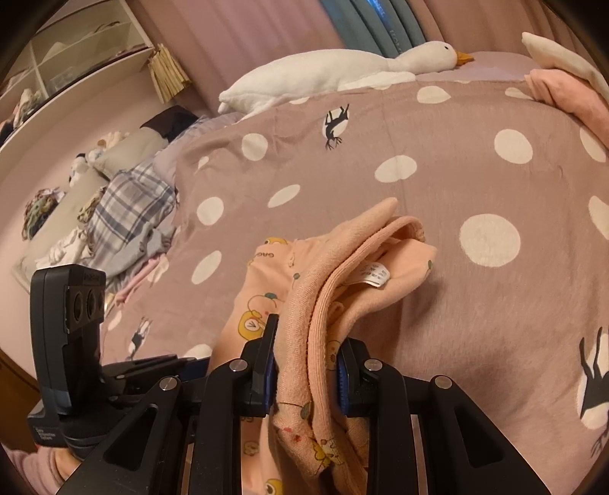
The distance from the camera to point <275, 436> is 2.9 inches.
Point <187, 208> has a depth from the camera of 20.5 inches.
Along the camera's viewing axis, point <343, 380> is 3.0 inches out.
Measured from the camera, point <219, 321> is 10.5 inches away.
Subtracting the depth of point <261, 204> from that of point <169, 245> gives 4.3 inches.
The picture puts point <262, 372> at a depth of 3.0 inches.
